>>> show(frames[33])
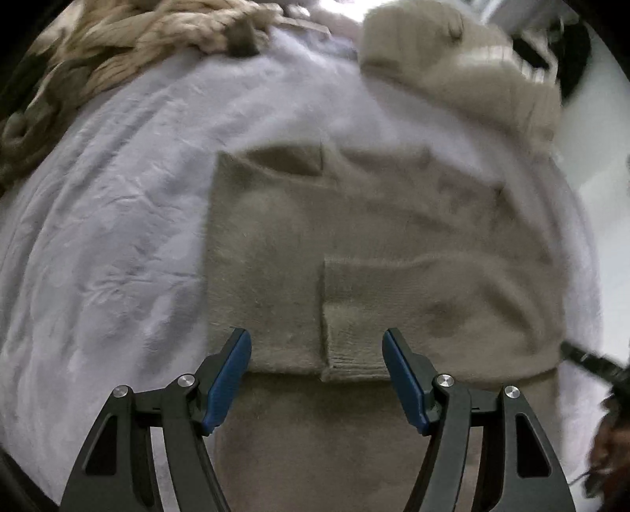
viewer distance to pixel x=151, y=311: 14.6 cm
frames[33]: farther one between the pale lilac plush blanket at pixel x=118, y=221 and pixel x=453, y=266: Pixel x=453, y=266
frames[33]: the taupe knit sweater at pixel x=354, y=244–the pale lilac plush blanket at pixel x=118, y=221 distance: 20.1 cm
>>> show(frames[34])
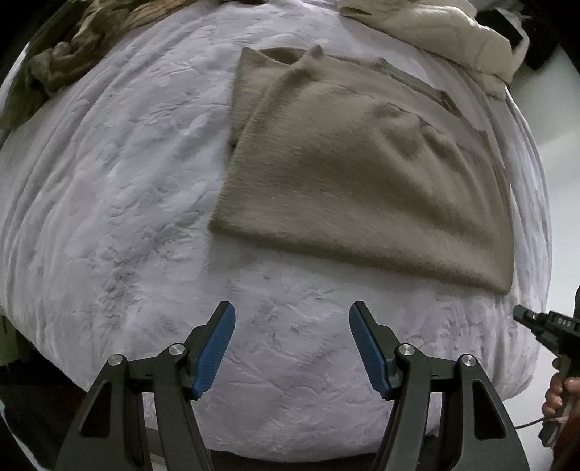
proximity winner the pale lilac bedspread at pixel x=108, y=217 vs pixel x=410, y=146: The pale lilac bedspread at pixel x=108, y=217
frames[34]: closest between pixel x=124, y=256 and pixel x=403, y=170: Pixel x=124, y=256
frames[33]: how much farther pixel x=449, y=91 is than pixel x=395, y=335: 16.3 cm
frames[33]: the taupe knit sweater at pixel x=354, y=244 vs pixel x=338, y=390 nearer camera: Pixel x=338, y=390
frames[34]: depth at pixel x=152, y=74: 19.6 cm
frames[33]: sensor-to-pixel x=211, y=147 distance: 19.7 cm
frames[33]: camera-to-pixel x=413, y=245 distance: 19.5 cm
